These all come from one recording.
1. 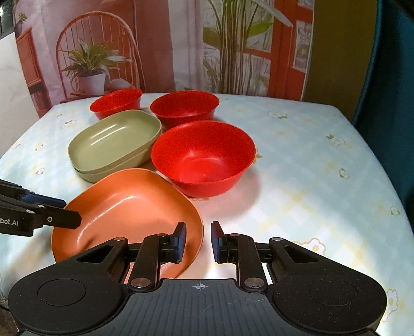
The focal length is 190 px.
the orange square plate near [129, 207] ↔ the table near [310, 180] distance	239 millimeters
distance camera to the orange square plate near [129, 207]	213 millimeters
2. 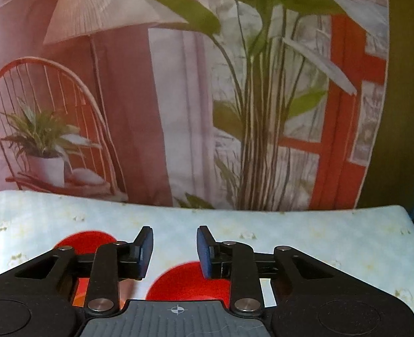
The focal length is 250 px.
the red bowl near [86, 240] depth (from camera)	328 millimeters
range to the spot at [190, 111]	420 millimeters
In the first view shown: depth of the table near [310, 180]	239 millimeters
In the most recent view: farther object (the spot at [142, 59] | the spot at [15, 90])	The spot at [15, 90]
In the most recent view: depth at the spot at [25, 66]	400 millimeters
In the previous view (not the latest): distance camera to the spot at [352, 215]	192 millimeters
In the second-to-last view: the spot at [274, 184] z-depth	239 millimeters
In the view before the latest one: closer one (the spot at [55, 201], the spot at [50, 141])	The spot at [55, 201]
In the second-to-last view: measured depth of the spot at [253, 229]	195 millimeters
